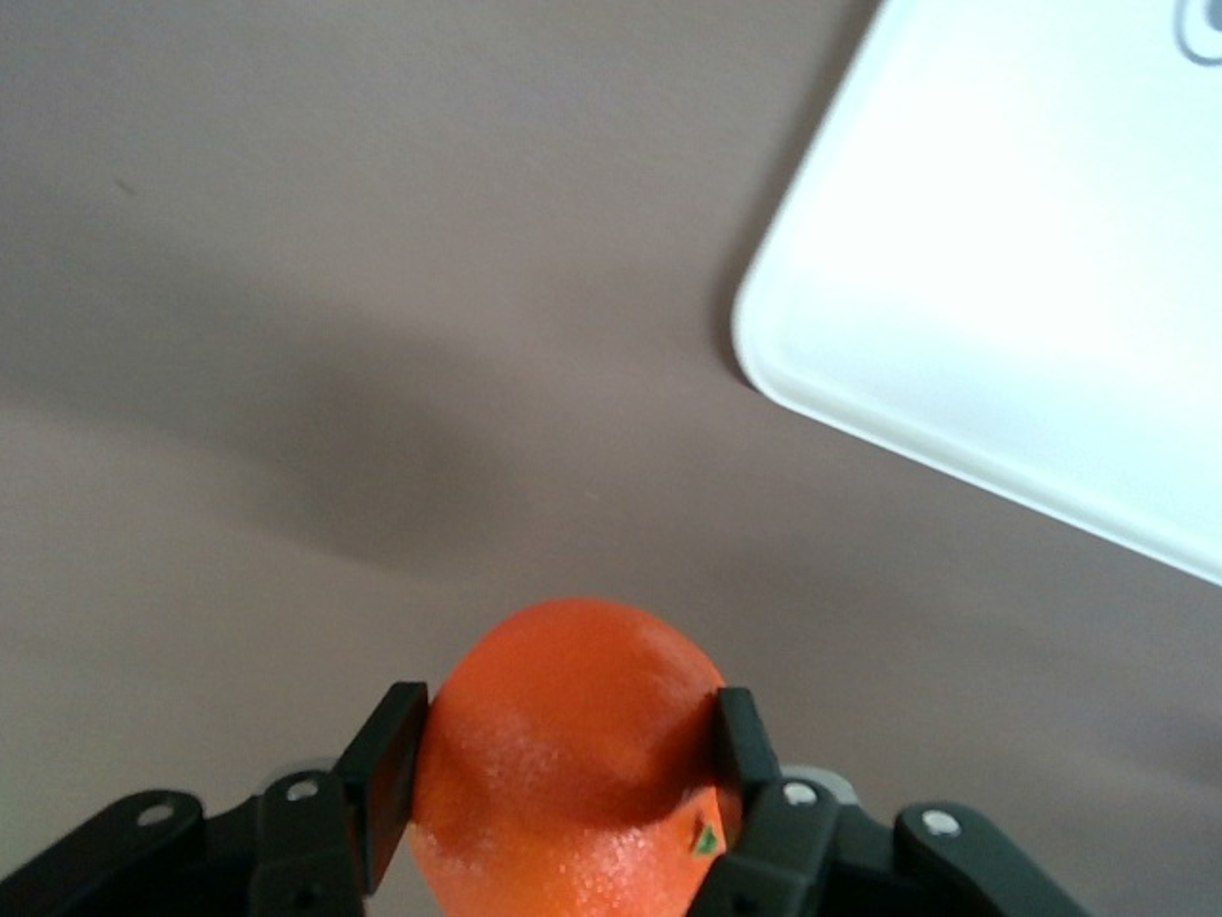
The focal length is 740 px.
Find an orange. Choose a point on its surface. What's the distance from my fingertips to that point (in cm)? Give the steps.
Where the fingertips would meet: pixel (570, 746), depth: about 16.4 cm
Orange: pixel (564, 767), depth: about 12.9 cm
Ahead = object depth - fingertip depth = 12.9 - 16.4 = -3.5 cm
Right of the fingertips: about 0.1 cm
Down from the fingertips: about -1.0 cm
Straight-line distance = sqrt(ahead^2 + right^2 + down^2) = sqrt((-3.5)^2 + 0.1^2 + (-1.0)^2) = 3.6 cm
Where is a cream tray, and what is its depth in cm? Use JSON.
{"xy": [1012, 287], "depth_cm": 26.5}
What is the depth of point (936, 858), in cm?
9.8
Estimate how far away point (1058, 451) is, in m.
0.295
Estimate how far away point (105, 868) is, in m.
0.094
